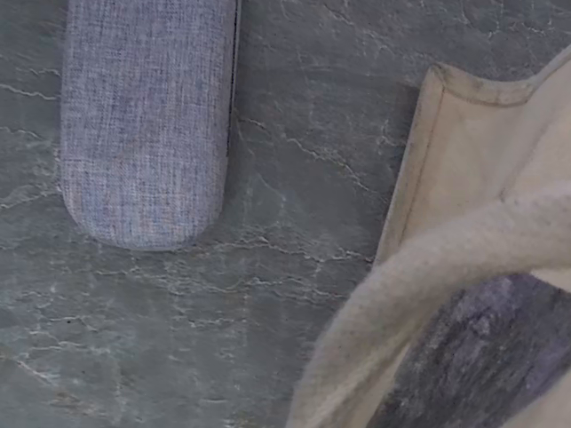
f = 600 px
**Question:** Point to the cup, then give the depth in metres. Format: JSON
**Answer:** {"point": null, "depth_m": null}

**Question:** Along the viewing direction, how far away is the grey fabric case located at (152, 51) in metres? Format: JSON
**Answer:** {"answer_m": 0.297}

